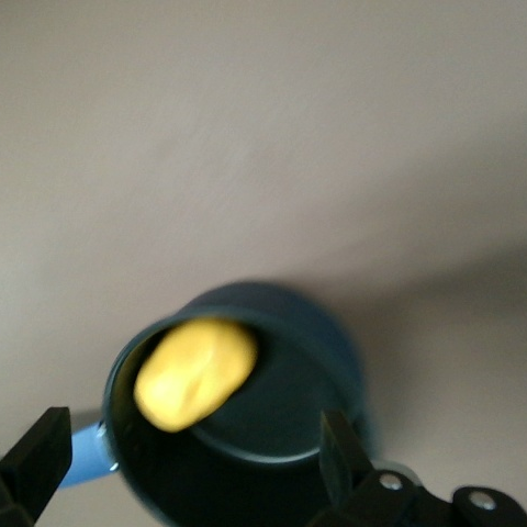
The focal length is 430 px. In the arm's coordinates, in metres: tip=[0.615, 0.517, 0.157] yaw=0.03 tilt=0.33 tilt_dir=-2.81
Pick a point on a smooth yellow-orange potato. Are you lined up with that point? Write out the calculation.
Smooth yellow-orange potato: pixel (204, 359)
Spot straight below the gripper: (278, 301)
Error right in the picture: about -0.034 m
Error up in the picture: about -0.021 m
Picture right, in the arm's axes = (cos(yaw), sin(yaw)) = (cos(0.03), sin(0.03)) = (1.000, 0.030)
Picture up, in the arm's axes = (-sin(yaw), cos(yaw)) = (-0.030, 1.000)
Move = error right * picture right + error up * picture up = -0.034 * (1.000, 0.030) + (-0.021) * (-0.030, 1.000) = (-0.033, -0.022) m
Goal = tip + move = (0.615, 0.517) + (-0.033, -0.022) = (0.582, 0.495) m
Distance to move = sqrt((-0.033)^2 + (-0.022)^2) = 0.040 m
Lined up (within 0.02 m)? 0.040 >= 0.02, so no
